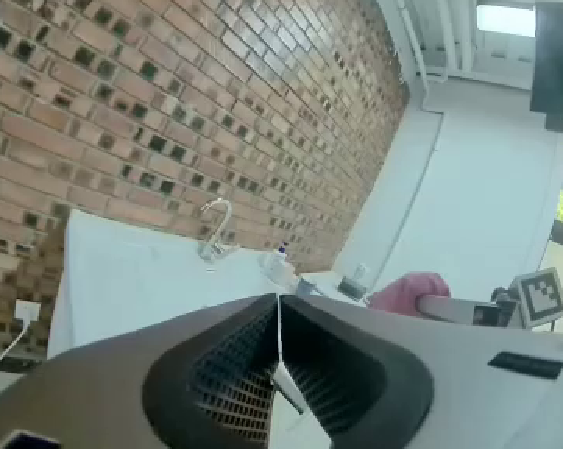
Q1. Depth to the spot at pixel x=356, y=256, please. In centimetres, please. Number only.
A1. 197.1

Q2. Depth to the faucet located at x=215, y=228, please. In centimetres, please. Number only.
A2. 99.1

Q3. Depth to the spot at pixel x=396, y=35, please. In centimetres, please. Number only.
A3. 126.0

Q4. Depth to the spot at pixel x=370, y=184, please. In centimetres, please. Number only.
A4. 191.4

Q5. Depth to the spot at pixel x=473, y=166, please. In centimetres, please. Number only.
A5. 151.6

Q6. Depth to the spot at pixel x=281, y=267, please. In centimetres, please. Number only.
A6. 112.1

